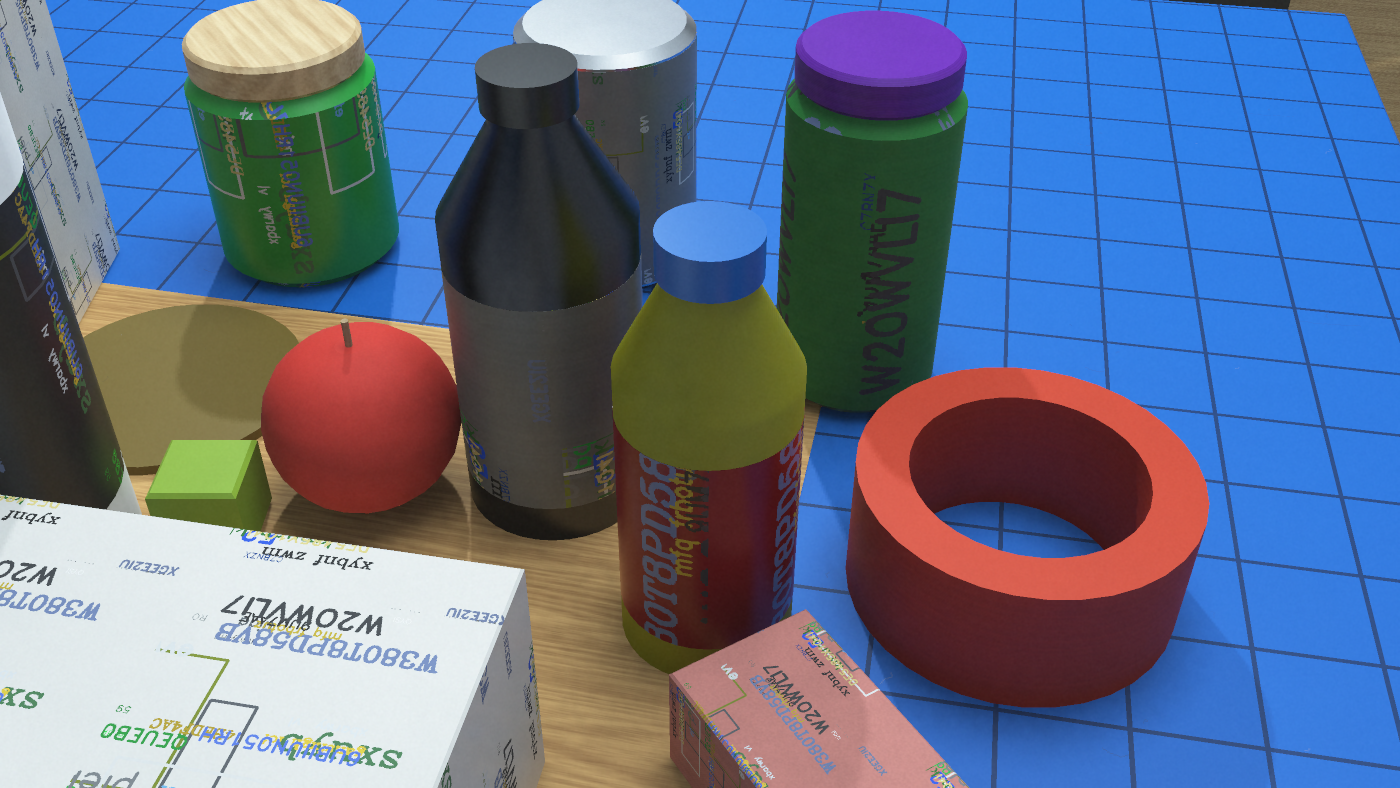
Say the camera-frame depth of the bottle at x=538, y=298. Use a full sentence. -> In this image, the depth of the bottle at x=538, y=298 is roughly 42.5 cm.
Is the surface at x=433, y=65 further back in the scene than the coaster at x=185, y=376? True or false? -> true
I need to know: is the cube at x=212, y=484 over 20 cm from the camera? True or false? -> true
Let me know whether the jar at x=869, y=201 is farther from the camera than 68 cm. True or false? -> false
